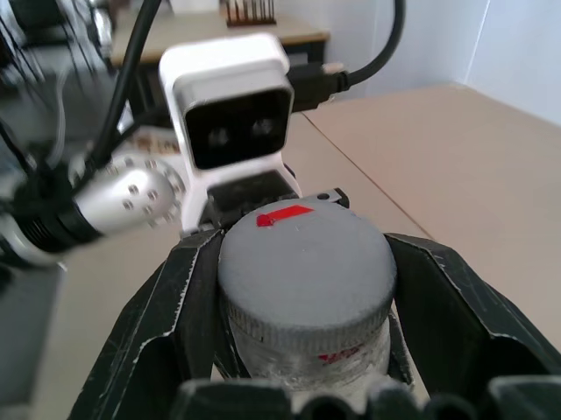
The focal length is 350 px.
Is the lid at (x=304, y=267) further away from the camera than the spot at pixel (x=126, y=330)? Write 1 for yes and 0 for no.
1
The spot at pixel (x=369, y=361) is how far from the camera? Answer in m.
0.088 m
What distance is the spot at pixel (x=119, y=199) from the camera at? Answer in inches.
8.5 in
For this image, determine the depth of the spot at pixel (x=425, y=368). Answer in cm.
7.4 cm
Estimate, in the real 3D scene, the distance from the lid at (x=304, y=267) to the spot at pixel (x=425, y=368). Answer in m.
0.035 m
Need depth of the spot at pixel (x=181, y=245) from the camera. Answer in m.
0.082 m
